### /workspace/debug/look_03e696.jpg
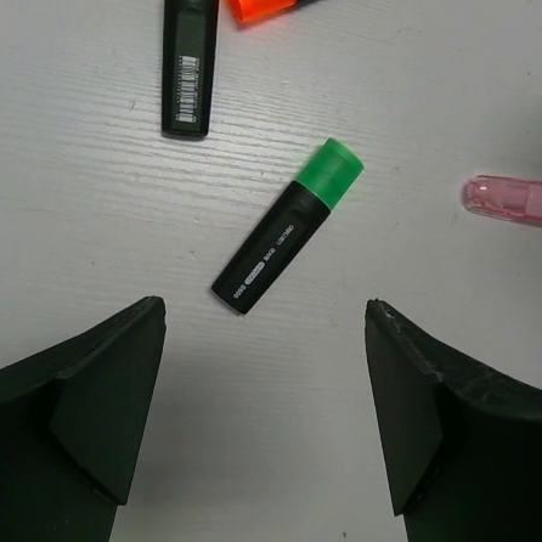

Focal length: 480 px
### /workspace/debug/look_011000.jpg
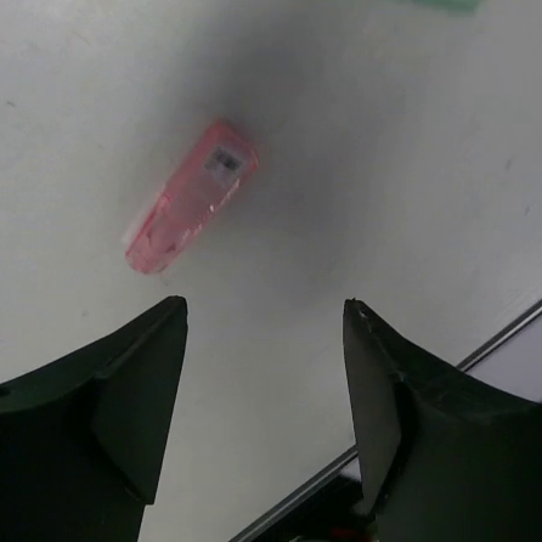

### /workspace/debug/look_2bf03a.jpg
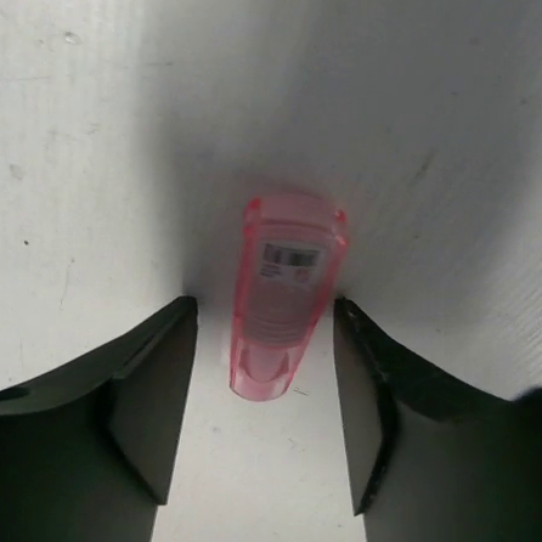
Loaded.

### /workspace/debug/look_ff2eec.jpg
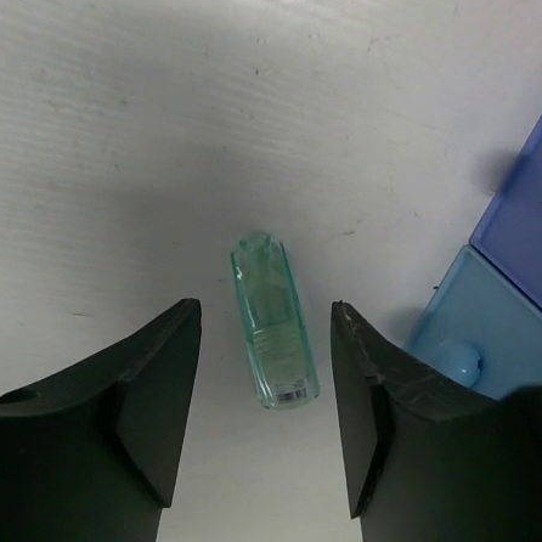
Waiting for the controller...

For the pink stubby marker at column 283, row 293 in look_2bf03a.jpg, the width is 2.7 centimetres.
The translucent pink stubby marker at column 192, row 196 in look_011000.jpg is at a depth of 21.3 centimetres.
